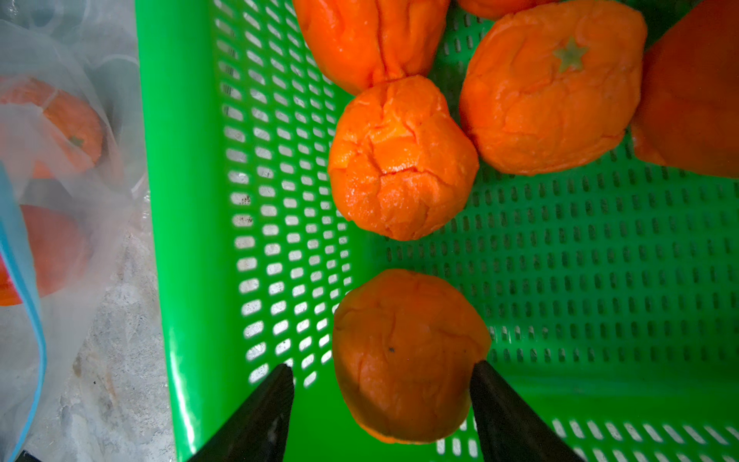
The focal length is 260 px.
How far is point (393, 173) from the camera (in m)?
0.099
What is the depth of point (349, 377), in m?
0.094
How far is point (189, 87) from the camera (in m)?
0.082
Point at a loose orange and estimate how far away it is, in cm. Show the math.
Location: (403, 351)
Opposite edges: (333, 334), (471, 379)
Apparent size = √((471 − 333)² + (379 − 334)²) = 145 px
True size ≈ 5.3 cm
Depth = focal length × true size / apparent size = 260 × 5.3 / 145 = 9.5 cm
